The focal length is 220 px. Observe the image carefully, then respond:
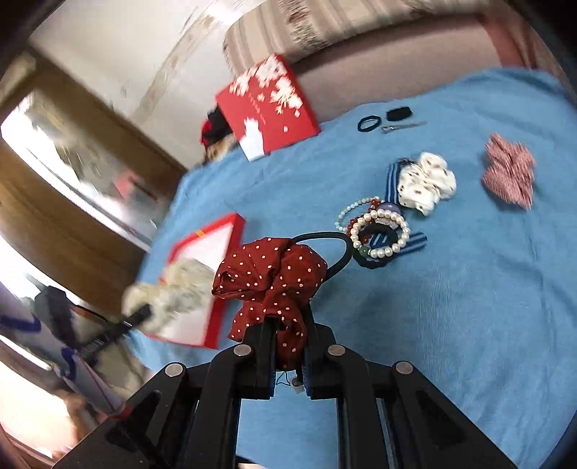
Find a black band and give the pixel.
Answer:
[371, 262]

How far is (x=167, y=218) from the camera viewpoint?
79.4 cm

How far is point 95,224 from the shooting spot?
2.744 feet

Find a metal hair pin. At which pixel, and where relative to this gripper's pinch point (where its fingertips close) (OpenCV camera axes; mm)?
(404, 126), offset (195, -239, 158)

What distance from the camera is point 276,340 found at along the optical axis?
8.6 centimetres

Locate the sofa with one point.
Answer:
(397, 61)

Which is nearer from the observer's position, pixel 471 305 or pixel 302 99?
pixel 471 305

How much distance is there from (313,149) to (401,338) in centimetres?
38.3

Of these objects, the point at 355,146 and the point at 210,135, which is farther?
the point at 210,135

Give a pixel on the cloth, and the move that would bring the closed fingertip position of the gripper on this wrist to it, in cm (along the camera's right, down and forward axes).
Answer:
[469, 289], offset (15.4, -0.3, 0.8)

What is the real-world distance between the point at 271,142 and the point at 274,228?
286 mm

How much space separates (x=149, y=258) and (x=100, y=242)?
20.12 inches

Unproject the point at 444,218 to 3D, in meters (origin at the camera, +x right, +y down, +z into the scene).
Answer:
(0.162, -0.032, 0.184)

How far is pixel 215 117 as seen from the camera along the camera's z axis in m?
0.756

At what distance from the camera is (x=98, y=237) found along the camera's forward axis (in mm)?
852

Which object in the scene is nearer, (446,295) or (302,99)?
(446,295)

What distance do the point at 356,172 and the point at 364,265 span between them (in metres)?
0.154

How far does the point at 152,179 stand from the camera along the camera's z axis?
108.8 cm

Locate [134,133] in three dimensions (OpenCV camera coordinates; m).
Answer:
(-0.882, -0.679, 0.947)

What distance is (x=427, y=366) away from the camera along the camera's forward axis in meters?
0.129

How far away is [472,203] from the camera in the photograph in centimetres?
16.6
